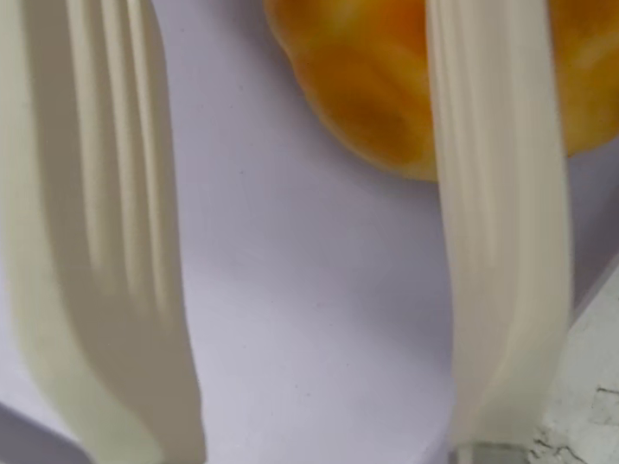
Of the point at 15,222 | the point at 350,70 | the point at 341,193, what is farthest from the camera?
the point at 341,193

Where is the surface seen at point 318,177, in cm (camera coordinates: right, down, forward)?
(0.3, -1.3, 15.7)

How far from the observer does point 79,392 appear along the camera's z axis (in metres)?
0.067

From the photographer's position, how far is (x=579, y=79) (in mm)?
131

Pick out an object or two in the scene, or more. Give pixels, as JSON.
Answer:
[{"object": "ring-shaped bread", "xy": [344, 3]}]

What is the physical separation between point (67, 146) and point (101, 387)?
0.027 meters

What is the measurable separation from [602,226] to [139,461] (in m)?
0.143

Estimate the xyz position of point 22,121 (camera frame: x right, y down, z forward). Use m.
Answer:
(-0.032, -0.011, 0.070)

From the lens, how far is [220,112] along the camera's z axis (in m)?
0.153

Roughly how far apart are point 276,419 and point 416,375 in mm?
43

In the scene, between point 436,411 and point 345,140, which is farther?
point 436,411

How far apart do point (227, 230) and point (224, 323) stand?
24 millimetres

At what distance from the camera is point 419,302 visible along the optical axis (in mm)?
164

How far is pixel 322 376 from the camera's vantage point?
16.6 cm

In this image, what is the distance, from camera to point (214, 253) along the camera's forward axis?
15.8cm

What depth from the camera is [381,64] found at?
126 millimetres

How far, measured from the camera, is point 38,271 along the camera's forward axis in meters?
0.067

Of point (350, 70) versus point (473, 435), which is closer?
point (473, 435)
